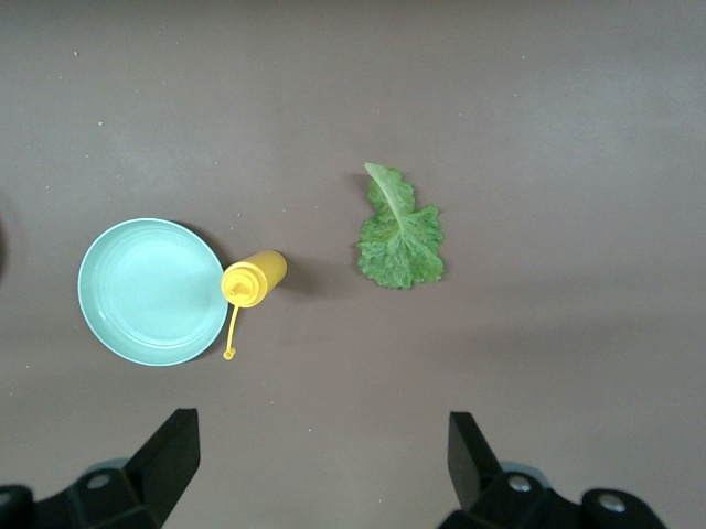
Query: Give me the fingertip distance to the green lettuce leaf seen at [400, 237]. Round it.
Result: 40 cm
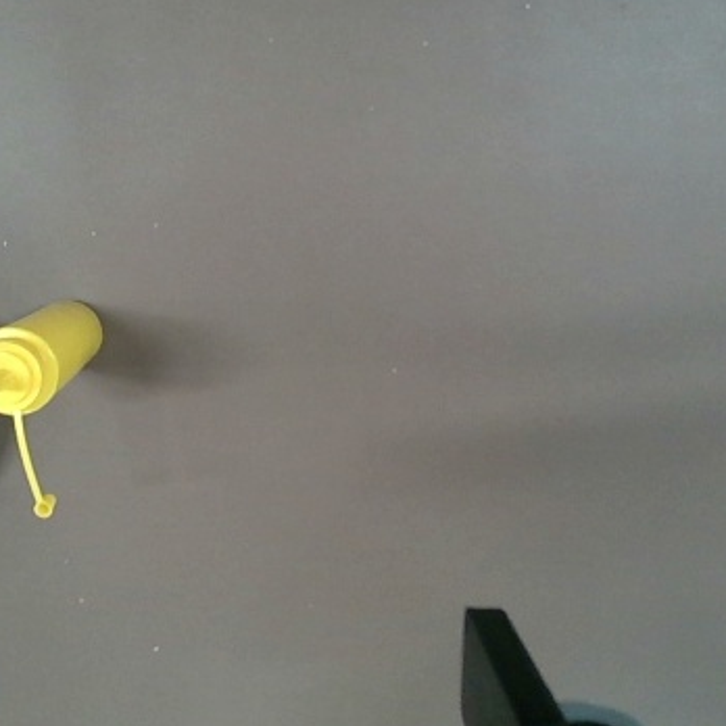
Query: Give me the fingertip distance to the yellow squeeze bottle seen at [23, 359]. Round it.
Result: 29 cm
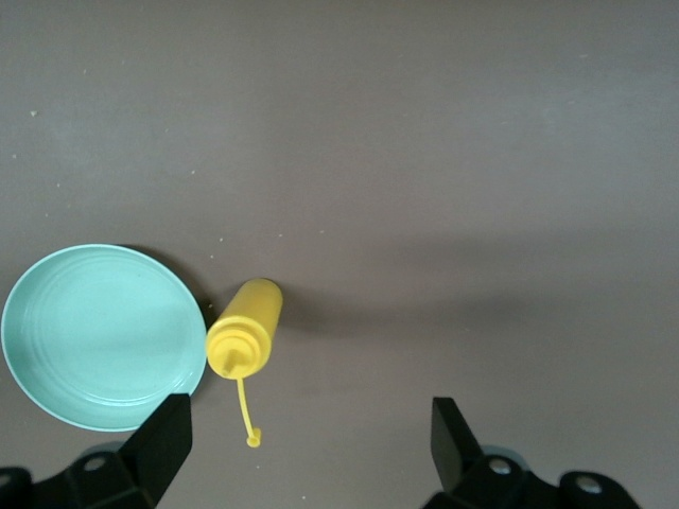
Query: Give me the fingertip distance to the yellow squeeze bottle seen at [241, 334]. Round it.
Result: 14 cm
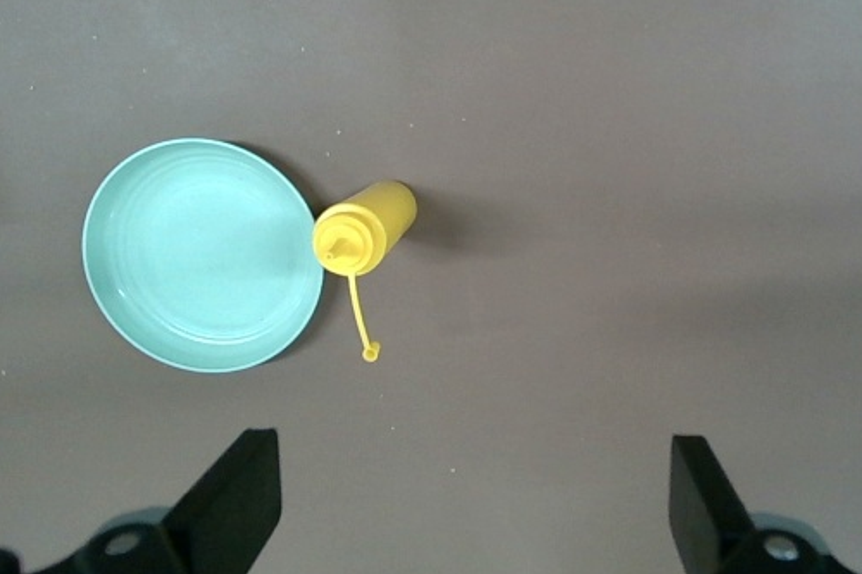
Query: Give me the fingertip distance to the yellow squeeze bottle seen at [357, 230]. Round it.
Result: 27 cm
